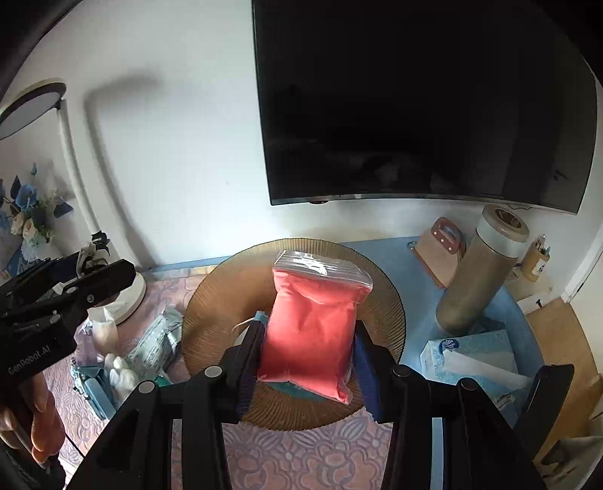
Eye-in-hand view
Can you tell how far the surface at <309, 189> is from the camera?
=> 278 mm
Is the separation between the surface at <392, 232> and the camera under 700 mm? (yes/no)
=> yes
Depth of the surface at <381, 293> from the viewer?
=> 289 mm
